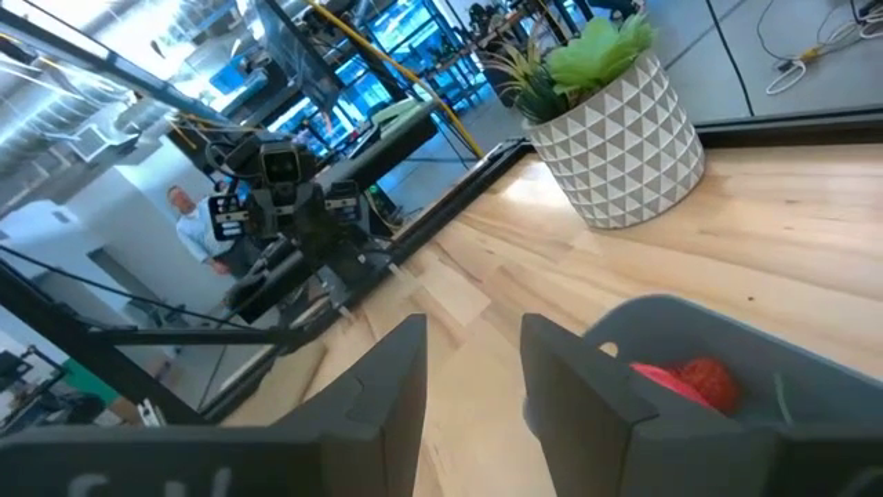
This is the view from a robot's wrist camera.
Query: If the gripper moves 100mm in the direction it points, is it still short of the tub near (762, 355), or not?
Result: No
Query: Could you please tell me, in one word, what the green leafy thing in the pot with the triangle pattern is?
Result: Plant
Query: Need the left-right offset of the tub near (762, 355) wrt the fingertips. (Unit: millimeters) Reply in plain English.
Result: It comes to 128mm right.
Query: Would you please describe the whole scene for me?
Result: The view is tilted and shows a light wooden tabletop with a leafy plant in a grey and white patterned pot and a grey container holding some red items. Dark gripper fingers reach in from the bottom of the view. In the background there is robotic equipment, a person in a light-coloured shirt, and a bright room with large windows.
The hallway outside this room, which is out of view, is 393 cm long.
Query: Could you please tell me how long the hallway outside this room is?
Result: The hallway outside this room is 393 cm long.
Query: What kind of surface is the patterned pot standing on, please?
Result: A light wooden tabletop
